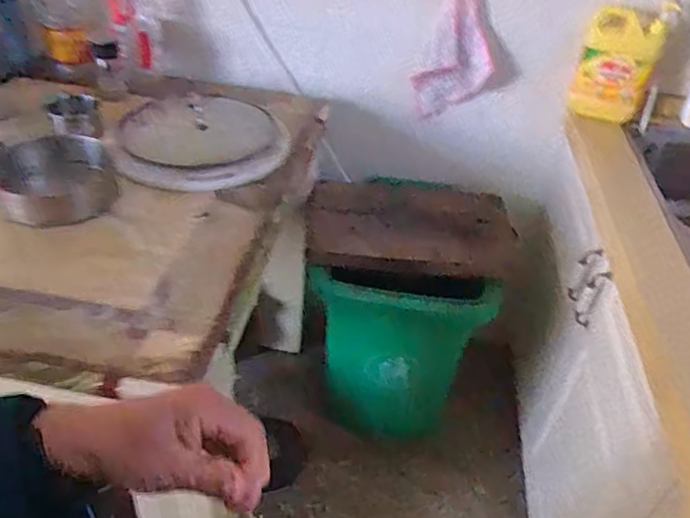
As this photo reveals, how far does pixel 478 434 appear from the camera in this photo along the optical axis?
5.074ft

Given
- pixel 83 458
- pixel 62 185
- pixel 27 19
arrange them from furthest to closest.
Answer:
pixel 27 19, pixel 62 185, pixel 83 458

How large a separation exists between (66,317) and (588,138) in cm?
111.5

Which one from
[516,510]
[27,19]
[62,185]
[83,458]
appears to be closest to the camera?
[83,458]

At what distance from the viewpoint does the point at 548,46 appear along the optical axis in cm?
134.1

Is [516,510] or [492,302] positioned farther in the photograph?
[516,510]

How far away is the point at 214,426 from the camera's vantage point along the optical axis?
37.1 cm

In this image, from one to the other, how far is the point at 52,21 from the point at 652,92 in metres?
1.277

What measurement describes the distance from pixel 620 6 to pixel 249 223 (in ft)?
2.892

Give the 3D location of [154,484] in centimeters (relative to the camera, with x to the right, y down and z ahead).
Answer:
(-11.7, 13.9, 37.2)

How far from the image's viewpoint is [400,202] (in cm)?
141.3

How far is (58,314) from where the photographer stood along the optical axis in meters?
0.811

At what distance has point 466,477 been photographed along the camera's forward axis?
4.938 ft

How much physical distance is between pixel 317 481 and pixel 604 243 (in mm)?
859

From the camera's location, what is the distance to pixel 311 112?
4.394 ft

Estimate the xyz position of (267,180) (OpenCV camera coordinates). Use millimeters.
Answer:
(-140, -143, 1098)

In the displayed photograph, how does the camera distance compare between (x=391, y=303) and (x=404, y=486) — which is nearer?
(x=391, y=303)

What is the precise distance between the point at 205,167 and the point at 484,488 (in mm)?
1016

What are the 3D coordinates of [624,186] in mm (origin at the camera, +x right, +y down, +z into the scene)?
(501, -130, 1085)

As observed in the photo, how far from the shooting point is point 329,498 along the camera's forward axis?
144.4 centimetres

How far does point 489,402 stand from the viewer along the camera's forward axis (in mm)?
1559

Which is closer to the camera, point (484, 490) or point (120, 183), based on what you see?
point (120, 183)

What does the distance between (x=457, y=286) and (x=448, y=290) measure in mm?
19
